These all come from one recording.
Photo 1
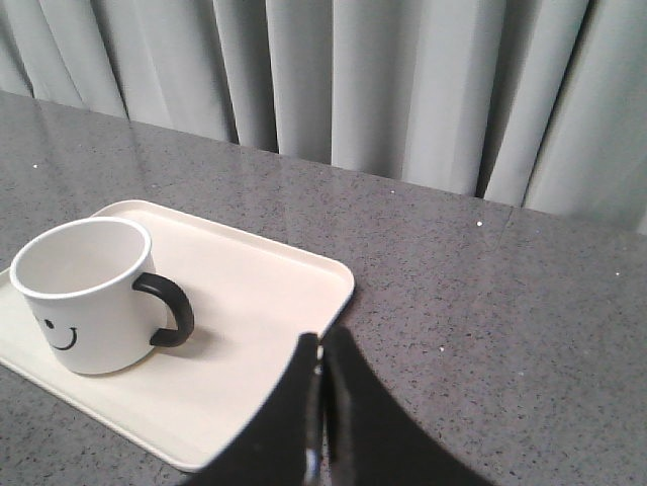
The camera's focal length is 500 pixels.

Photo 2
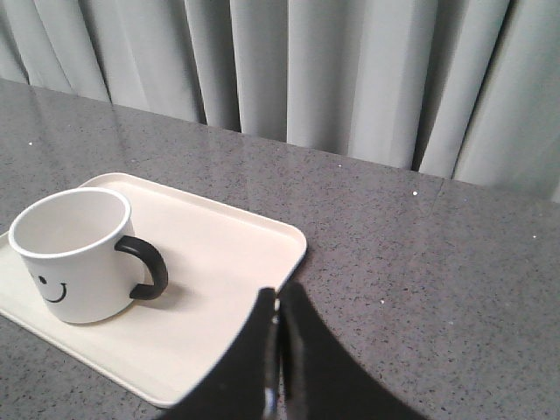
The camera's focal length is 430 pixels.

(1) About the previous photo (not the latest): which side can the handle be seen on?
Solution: left
